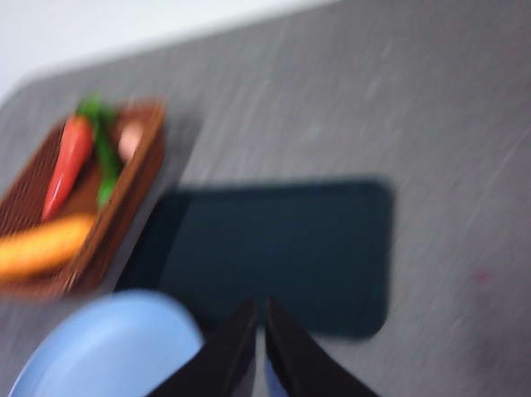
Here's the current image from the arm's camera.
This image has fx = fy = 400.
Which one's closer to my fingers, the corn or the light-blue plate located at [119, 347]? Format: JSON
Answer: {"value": "light-blue plate"}
